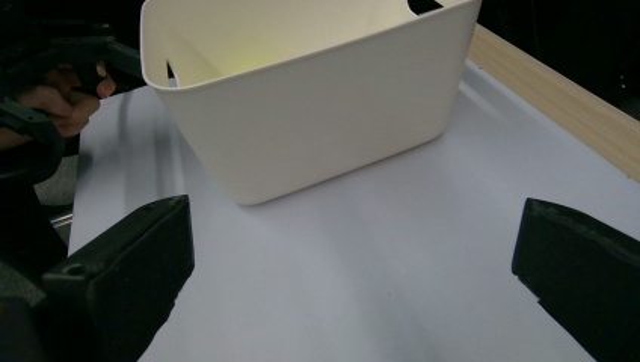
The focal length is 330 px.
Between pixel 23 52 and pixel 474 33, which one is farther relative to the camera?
pixel 474 33

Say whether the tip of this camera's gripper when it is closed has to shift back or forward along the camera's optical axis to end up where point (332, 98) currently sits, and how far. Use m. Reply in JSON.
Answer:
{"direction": "forward", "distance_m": 0.131}

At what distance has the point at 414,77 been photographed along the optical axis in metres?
0.26

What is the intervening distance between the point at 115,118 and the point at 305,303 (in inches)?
14.58

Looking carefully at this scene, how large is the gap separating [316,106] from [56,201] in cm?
147.7

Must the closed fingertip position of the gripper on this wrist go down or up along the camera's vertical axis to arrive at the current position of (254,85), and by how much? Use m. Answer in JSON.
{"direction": "up", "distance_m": 0.068}

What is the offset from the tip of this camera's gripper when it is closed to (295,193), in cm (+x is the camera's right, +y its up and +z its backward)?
(-3.3, -0.6, -21.4)

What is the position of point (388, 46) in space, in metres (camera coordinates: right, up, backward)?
(0.048, 0.093, -0.225)

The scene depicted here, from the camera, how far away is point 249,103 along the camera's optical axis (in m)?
0.22

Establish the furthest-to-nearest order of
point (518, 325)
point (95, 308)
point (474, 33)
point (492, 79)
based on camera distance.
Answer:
point (474, 33) → point (492, 79) → point (518, 325) → point (95, 308)

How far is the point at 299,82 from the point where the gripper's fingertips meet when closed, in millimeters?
133

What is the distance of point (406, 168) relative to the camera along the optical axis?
329 mm

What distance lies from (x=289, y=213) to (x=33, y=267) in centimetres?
39.0

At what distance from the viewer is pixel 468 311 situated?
0.785ft

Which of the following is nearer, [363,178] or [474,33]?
[363,178]

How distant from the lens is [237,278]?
0.28 meters

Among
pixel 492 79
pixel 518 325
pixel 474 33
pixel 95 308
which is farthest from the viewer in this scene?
pixel 474 33

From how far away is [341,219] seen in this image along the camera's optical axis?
0.30 m

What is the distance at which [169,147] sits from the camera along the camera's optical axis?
15.47 inches

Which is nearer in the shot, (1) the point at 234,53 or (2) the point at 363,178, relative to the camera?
(2) the point at 363,178

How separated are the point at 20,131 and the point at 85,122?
113mm

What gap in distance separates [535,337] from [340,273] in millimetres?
142

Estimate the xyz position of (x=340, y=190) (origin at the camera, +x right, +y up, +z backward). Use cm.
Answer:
(2.1, -1.0, -32.3)

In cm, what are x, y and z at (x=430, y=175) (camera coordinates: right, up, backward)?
(10.9, 0.5, -32.0)

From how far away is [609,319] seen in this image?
63 mm

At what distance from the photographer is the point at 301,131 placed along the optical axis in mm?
259

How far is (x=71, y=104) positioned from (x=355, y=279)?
0.33m
